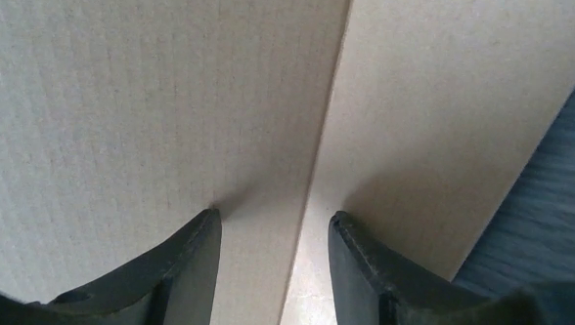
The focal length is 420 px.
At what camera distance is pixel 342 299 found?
112 millimetres

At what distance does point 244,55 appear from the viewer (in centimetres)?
12.1

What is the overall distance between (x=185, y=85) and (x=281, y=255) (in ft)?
0.300

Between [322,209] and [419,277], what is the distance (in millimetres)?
77

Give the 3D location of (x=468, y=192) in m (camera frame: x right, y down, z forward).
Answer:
(0.047, 0.008, 0.109)

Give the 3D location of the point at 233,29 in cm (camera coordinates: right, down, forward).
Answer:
(-1.5, -3.6, 11.6)

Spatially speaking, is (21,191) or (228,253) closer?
(21,191)

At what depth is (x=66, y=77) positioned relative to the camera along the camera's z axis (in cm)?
10.7

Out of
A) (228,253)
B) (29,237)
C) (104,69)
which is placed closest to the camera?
(104,69)

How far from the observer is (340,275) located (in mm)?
117

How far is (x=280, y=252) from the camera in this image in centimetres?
18.0

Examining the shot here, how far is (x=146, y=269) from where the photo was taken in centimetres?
9.0

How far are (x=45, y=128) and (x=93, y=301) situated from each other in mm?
62

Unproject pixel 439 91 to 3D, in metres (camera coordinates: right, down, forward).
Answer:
(0.039, -0.018, 0.109)

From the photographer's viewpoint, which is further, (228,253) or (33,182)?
(228,253)

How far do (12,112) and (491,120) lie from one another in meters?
0.119

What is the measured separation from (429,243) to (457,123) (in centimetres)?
3.6

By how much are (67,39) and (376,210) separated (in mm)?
100

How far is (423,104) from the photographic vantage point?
0.114m

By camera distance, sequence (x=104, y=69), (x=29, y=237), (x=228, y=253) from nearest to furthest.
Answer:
(x=104, y=69) < (x=29, y=237) < (x=228, y=253)

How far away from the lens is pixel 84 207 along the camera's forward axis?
0.131m

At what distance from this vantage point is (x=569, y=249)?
95mm
